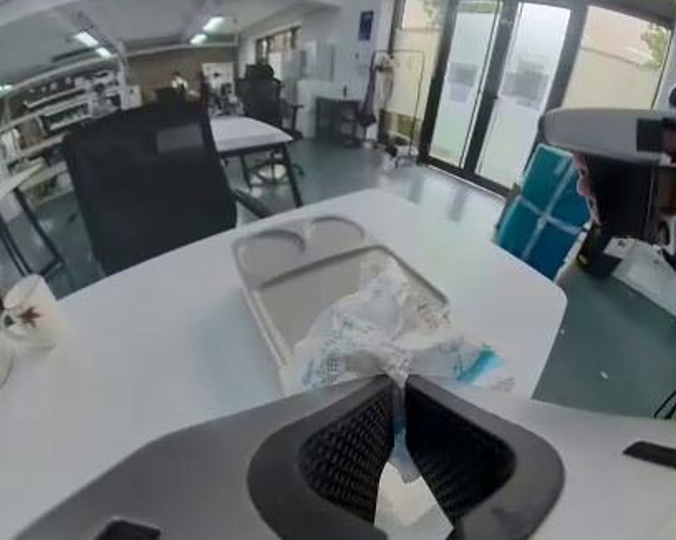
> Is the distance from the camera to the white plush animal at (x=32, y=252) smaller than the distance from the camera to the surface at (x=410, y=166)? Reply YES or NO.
I can't tell, because I don't see any white plush animal.
> Farther one, the box at (x=304, y=260) or the surface at (x=189, y=113)?
The surface at (x=189, y=113) is further.
